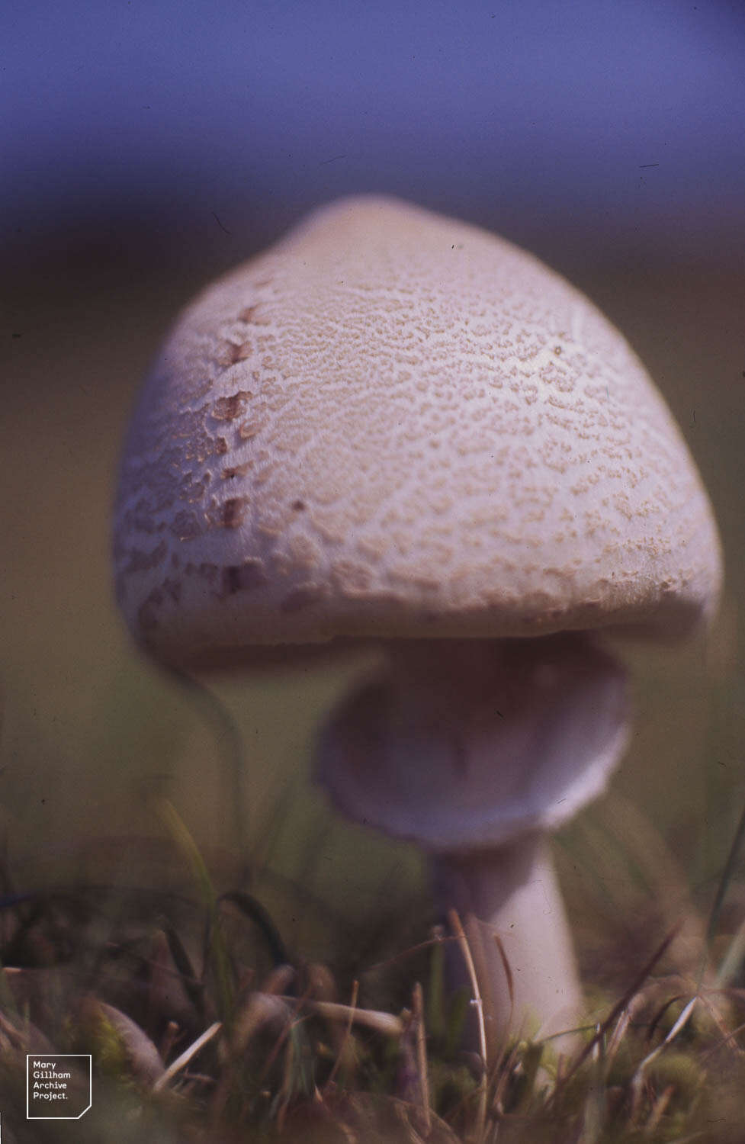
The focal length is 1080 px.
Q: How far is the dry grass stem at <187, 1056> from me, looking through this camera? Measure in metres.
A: About 0.132 metres.
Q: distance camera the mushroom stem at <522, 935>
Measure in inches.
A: About 6.1 inches.
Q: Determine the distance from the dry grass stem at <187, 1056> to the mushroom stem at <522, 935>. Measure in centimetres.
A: About 5.0 centimetres.
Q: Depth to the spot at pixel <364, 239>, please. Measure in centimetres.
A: About 14.2 centimetres.
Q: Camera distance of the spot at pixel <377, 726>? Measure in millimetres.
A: About 159 millimetres.
